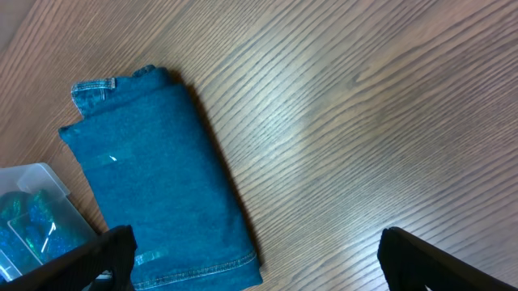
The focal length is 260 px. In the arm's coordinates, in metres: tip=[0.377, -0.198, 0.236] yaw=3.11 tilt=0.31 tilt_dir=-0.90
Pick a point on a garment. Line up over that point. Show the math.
Garment: pixel (137, 141)
Going straight down, the gripper lands at: (297, 135)
Offset right in the image ≈ -0.183 m
Offset up in the image ≈ -0.004 m
Image right, in the arm's axes = (cos(yaw), sin(yaw)) = (cos(3.11), sin(3.11)) = (-1.000, 0.032)
Image up, in the arm's axes = (-sin(yaw), cos(yaw)) = (-0.032, -1.000)
Move = offset right · image right + offset up · image up = -0.183 · (-1.000, 0.032) + (-0.004) · (-0.032, -1.000) = (0.183, -0.002) m
Goal = tip + move = (0.377, -0.198) + (0.183, -0.002) = (0.560, -0.200) m
Length of the move = √(0.183² + (-0.002)²) = 0.183 m
Already lined up (within 0.02 m)? 0.183 ≥ 0.02, so no
